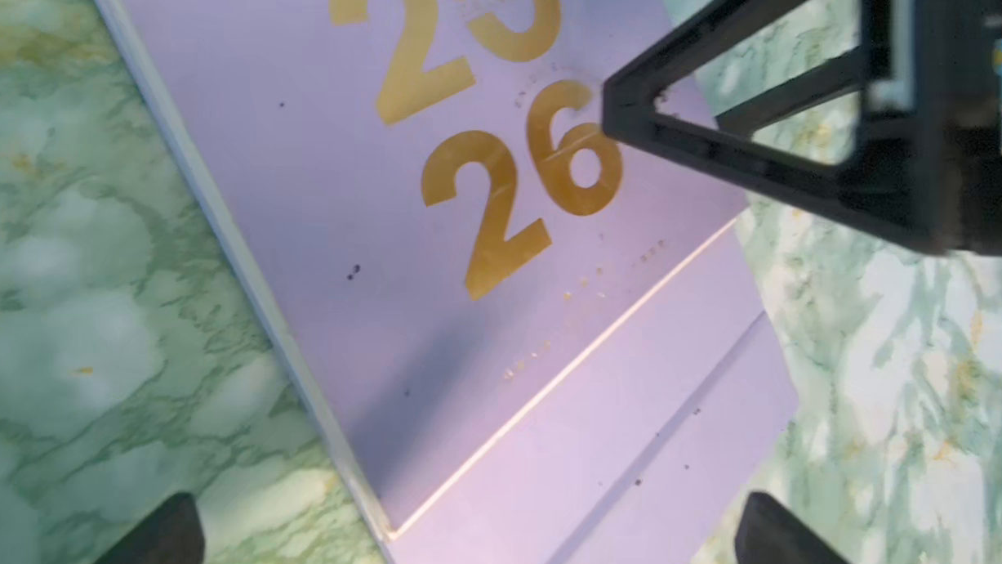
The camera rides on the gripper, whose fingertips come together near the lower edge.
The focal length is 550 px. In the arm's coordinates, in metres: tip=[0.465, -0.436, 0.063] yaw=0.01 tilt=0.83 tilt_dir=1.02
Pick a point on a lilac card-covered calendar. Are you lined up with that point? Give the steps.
Lilac card-covered calendar: at (376, 11)
Where the gripper would land, going straight down: (383, 479)
Gap right in the picture ~ -0.006 m
Gap up in the picture ~ 0.105 m
Picture right, in the arm's axes = (cos(yaw), sin(yaw)) = (cos(0.01), sin(0.01)) = (1.000, 0.010)
Picture up, in the arm's axes = (-sin(yaw), cos(yaw)) = (-0.010, 1.000)
Move = gap right * picture right + gap up * picture up = -0.006 * (1.000, 0.010) + 0.105 * (-0.010, 1.000) = (-0.007, 0.105) m
Target = tip + move = (0.465, -0.436) + (-0.007, 0.105) = (0.458, -0.331) m
Distance to move = sqrt((-0.007)**2 + 0.105**2) = 0.105 m
Lined up (within 0.02 m)? 0.105 >= 0.02, so no
